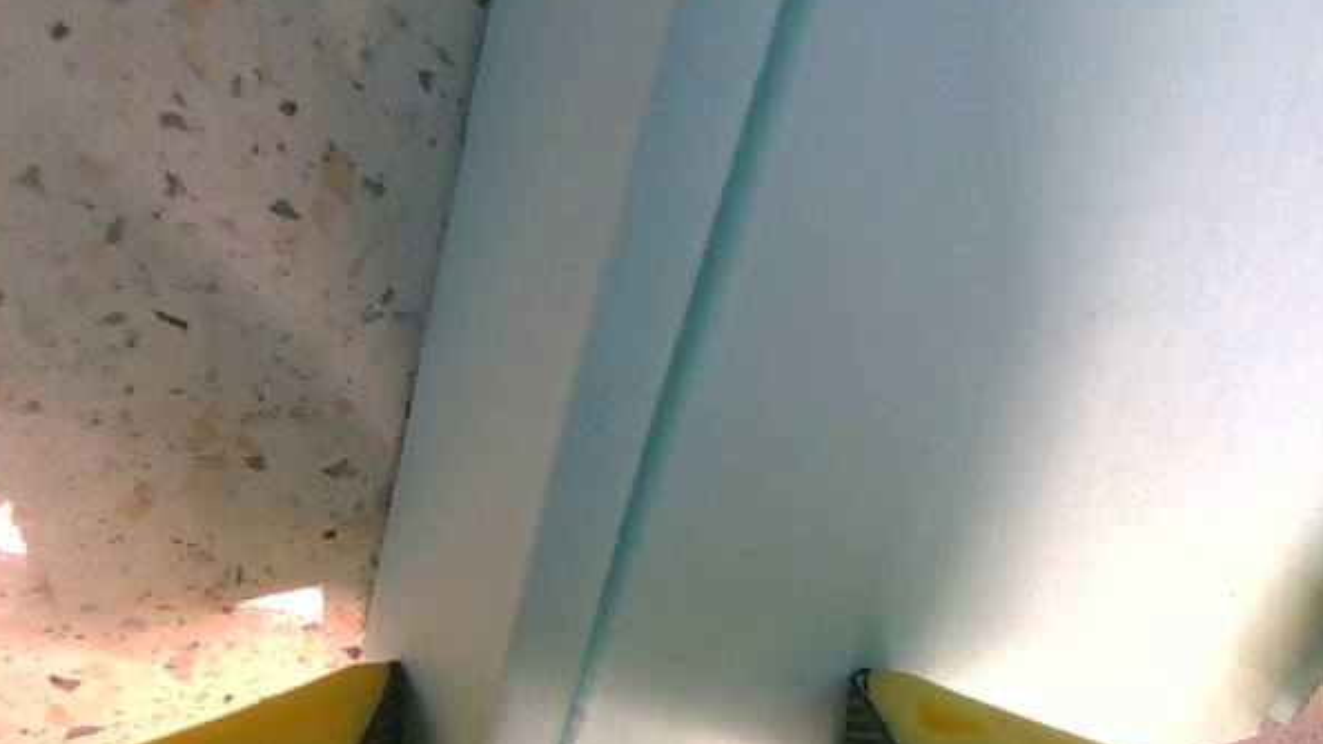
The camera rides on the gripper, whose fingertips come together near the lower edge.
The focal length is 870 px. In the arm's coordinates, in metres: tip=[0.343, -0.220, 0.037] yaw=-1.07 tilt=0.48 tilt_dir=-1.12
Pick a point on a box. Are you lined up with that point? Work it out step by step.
Box: pixel (905, 312)
Where the gripper would land: (626, 718)
Offset right in the image ~ 0.027 m
Offset up in the image ~ 0.043 m
Image right, in the arm's axes = (cos(yaw), sin(yaw)) = (cos(-1.07), sin(-1.07)) = (0.480, -0.877)
Image up, in the arm's axes = (-sin(yaw), cos(yaw)) = (0.877, 0.480)
Move = offset right * image right + offset up * image up = 0.027 * (0.480, -0.877) + 0.043 * (0.877, 0.480) = (0.051, -0.003) m
Target = tip + move = (0.343, -0.220) + (0.051, -0.003) = (0.394, -0.223) m
Length of the move = sqrt(0.051**2 + (-0.003)**2) = 0.051 m
Lined up (within 0.02 m)? 0.051 >= 0.02, so no
